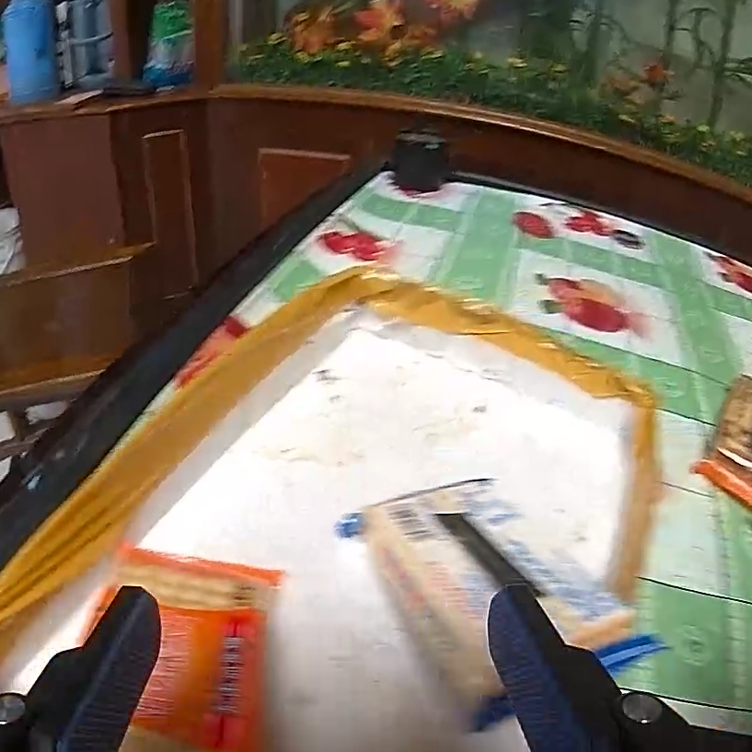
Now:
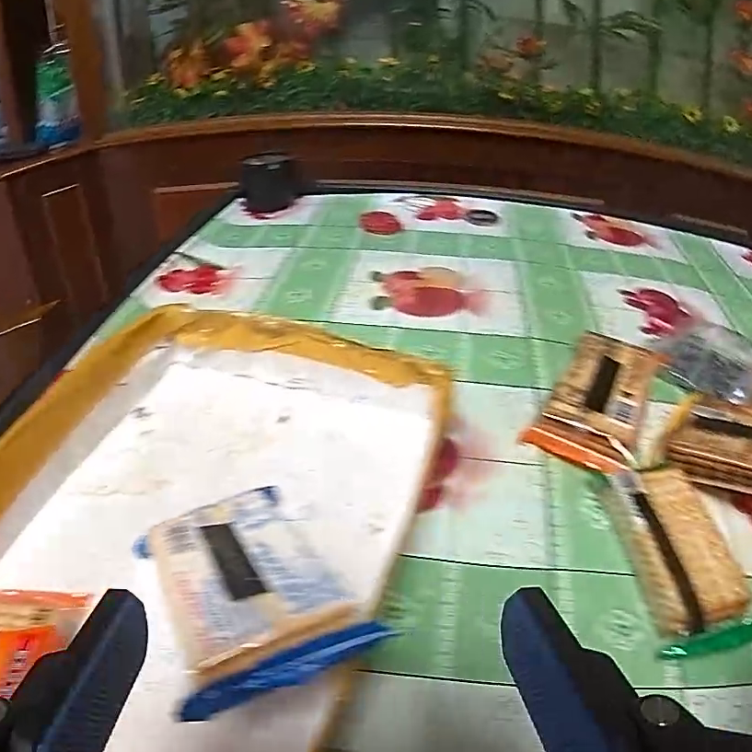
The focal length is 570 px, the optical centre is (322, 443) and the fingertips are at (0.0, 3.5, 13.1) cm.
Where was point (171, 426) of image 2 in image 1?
[361, 396]
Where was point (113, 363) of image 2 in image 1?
[309, 319]
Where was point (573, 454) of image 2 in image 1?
[740, 491]
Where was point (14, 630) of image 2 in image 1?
[211, 609]
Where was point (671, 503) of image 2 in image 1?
out of view
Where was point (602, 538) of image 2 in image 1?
out of view
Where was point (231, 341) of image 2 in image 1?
[430, 317]
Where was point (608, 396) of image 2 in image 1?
out of view
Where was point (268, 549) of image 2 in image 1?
[523, 549]
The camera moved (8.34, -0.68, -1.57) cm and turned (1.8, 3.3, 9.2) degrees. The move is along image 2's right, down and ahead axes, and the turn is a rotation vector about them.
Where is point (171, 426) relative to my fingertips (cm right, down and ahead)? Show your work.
Match in image 1: (361, 396)
Lens distortion: small
Without the rotation = (361, 396) rotated by (-1.8, -3.3, -9.2) degrees = (322, 411)
Disparity in x = 322 − 171 = 151 px
Pixels from centre = 322 − 322 = 0 px
Depth = (focal length × move right − pixels from centre × move ahead) ÷ disparity = (570 × 8.34 − 0 × (-1.57)) ÷ 151 = (4753.8 − 0) ÷ 151 = 4753.8 ÷ 151 = 31.5 cm
Right of the camera ≈ -8.5 cm
Down from the camera ≈ -1.0 cm
Offset = (right, down, depth) − fingertips = (-8.5, -1.0, 31.5) − (0.0, 3.5, 13.1) = (-8.5, -4.5, 18.4) cm
Would the fingertips close on that exact spot? no
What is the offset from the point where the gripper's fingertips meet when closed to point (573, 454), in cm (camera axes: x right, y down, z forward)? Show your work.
Match in image 1: (740, 491)
Lens distortion: too large to triangulate
Depth by eye ≈ 27.4 cm
Right of the camera ≈ 13.0 cm
Down from the camera ≈ 0.6 cm
Offset = (right, down, depth) − fingertips = (13.0, 0.6, 27.4) − (0.0, 3.5, 13.1) = (13.0, -2.9, 14.3) cm
Would the fingertips close on that exact spot? no
